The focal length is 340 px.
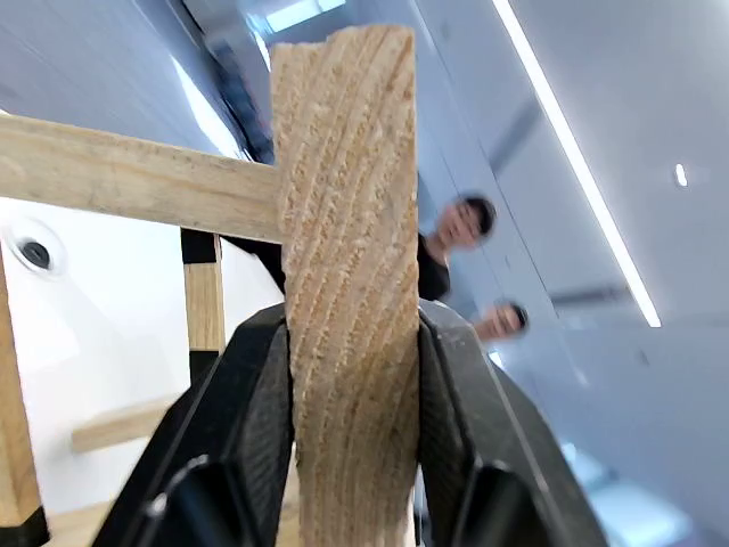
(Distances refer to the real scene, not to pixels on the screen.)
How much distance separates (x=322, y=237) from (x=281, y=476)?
48mm

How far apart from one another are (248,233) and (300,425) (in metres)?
0.053

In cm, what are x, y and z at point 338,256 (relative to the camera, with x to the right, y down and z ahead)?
(-0.5, -0.7, 7.3)

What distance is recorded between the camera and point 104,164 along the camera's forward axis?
0.095 metres

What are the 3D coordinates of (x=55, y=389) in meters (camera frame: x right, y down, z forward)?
(-0.258, 0.082, 0.288)

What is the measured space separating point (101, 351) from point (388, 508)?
0.389m

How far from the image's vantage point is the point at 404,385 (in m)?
0.073

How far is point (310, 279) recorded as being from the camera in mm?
73

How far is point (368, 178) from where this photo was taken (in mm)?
74

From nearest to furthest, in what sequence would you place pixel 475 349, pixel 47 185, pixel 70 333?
pixel 475 349
pixel 47 185
pixel 70 333

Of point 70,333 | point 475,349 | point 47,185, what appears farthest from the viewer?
point 70,333

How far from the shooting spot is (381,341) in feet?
0.240

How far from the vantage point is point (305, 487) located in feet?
0.253

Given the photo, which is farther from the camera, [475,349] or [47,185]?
[47,185]

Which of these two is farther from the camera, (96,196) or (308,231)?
(96,196)

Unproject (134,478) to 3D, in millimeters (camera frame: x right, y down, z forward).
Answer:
(-34, 28, 51)

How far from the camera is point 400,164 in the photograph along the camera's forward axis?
0.073 m

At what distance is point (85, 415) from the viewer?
0.307 metres

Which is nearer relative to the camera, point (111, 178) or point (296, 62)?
point (296, 62)

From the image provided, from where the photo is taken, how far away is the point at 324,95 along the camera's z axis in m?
0.073

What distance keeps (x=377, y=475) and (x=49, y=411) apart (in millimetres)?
328

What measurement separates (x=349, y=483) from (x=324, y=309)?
0.040 meters

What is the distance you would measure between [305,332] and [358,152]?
0.040m
